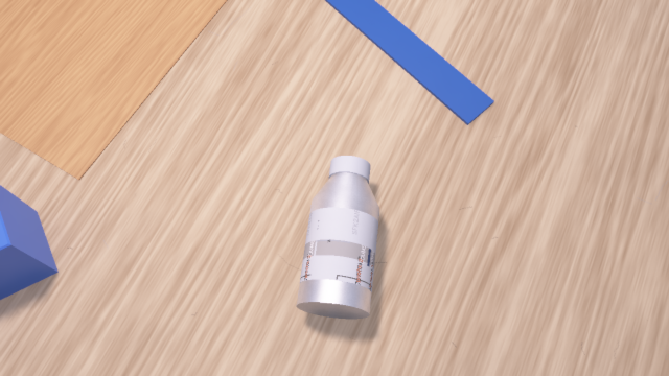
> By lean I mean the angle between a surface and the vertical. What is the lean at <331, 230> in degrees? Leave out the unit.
76
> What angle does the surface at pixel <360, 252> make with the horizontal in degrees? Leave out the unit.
36
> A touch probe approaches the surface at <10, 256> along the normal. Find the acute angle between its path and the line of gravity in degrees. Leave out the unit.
90
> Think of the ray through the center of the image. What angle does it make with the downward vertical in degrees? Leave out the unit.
23
